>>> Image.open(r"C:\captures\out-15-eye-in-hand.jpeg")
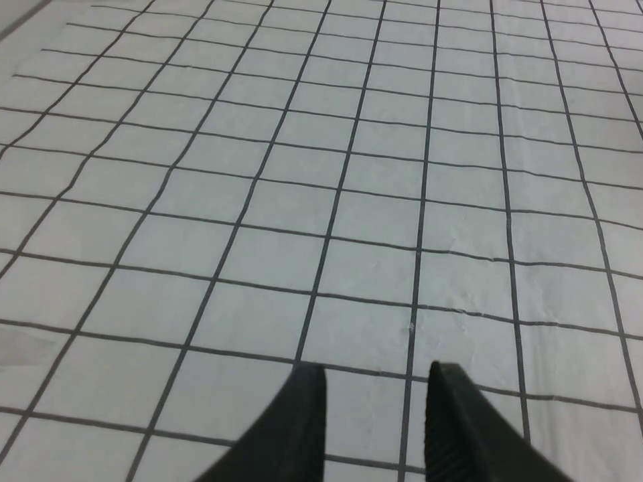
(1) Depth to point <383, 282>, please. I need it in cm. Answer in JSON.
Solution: {"estimate_cm": 28.9}
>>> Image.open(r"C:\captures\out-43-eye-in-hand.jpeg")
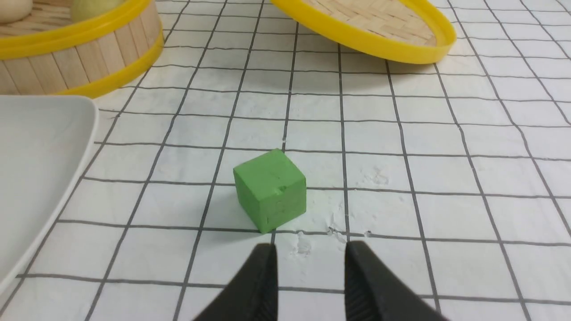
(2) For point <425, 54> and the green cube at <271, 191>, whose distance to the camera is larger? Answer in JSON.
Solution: {"estimate": "point <425, 54>"}
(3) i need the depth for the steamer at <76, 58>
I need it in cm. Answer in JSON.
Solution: {"estimate_cm": 34.1}
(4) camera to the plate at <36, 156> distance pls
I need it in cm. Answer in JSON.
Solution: {"estimate_cm": 30.3}
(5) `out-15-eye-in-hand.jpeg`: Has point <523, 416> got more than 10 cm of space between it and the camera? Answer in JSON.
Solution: {"estimate": true}
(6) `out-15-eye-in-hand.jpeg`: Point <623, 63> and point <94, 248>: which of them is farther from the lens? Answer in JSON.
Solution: {"estimate": "point <623, 63>"}
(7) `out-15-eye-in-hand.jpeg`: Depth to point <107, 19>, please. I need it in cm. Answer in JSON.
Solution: {"estimate_cm": 48.2}
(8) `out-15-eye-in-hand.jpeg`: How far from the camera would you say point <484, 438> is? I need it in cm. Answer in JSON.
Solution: {"estimate_cm": 8.5}
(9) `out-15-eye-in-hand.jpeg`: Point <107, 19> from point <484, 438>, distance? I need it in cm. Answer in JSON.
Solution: {"estimate_cm": 48.3}
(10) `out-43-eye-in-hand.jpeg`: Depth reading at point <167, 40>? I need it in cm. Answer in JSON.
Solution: {"estimate_cm": 45.0}
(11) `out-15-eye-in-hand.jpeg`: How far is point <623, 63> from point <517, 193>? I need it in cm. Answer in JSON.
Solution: {"estimate_cm": 21.4}
